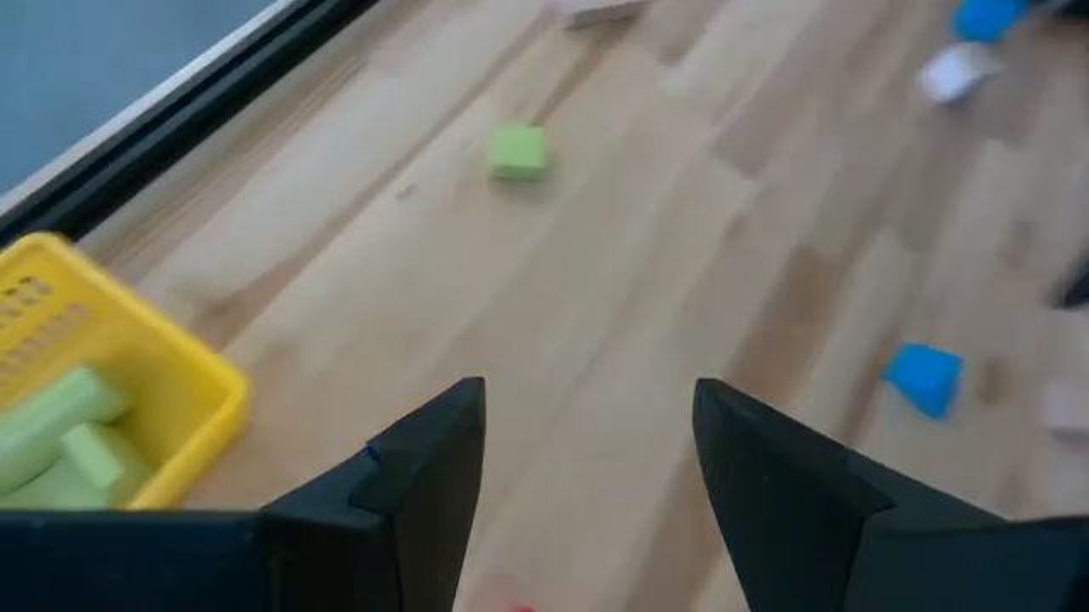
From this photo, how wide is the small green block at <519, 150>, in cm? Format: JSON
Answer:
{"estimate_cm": 3.4}
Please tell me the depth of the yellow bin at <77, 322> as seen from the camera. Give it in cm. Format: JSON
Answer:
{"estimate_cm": 25.0}
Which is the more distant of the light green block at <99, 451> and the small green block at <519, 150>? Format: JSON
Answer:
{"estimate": "small green block"}
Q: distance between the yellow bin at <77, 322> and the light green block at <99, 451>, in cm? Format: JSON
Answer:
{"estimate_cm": 6.5}
